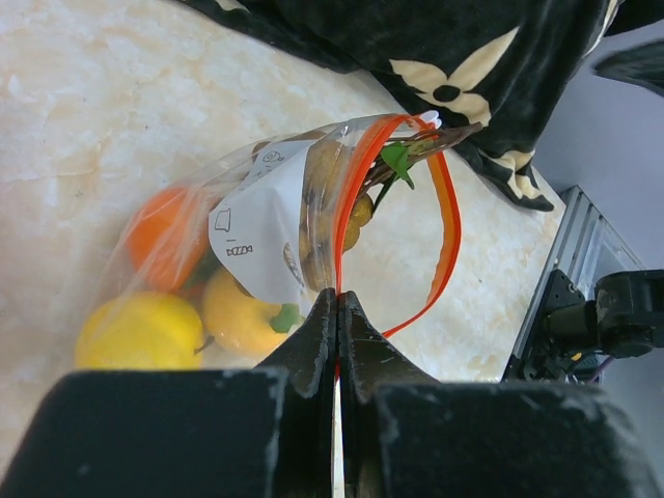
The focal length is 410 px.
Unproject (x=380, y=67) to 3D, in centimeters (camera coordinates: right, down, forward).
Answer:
(5.3, -22.3, 49.5)

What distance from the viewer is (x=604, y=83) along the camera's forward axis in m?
0.608

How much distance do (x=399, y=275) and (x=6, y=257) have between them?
1.144 feet

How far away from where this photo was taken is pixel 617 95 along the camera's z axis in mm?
610

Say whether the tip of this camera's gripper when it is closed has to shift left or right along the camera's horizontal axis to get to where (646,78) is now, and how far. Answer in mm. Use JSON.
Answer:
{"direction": "right", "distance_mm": 136}

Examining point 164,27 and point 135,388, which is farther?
point 164,27

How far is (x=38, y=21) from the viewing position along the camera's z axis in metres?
0.347

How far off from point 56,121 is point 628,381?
78.1cm

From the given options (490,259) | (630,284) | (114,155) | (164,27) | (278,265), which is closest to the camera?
(278,265)

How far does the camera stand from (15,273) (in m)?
0.281

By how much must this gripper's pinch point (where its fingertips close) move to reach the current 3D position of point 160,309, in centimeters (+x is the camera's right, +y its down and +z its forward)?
(-10.6, 1.6, 9.0)

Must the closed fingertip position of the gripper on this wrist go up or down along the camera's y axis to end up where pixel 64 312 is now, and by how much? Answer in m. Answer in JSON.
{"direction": "down", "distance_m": 0.026}

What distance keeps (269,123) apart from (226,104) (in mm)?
47

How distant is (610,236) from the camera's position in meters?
0.722

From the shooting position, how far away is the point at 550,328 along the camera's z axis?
0.528m

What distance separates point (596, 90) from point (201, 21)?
577mm

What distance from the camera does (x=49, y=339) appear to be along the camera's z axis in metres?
0.278

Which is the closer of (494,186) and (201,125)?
(201,125)

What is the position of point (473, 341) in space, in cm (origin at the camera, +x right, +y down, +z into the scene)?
(16.1, 10.9, 47.6)

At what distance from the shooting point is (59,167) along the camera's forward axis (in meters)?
0.317

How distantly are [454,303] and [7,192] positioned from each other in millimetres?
438

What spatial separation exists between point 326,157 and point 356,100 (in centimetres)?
37.1

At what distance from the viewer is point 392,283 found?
44.5 centimetres

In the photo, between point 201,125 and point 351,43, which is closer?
point 201,125

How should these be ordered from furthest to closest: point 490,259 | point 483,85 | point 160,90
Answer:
point 490,259
point 483,85
point 160,90

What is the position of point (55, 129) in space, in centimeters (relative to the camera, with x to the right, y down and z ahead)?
(-22.8, -9.8, 32.5)

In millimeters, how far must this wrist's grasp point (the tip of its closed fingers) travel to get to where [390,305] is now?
293
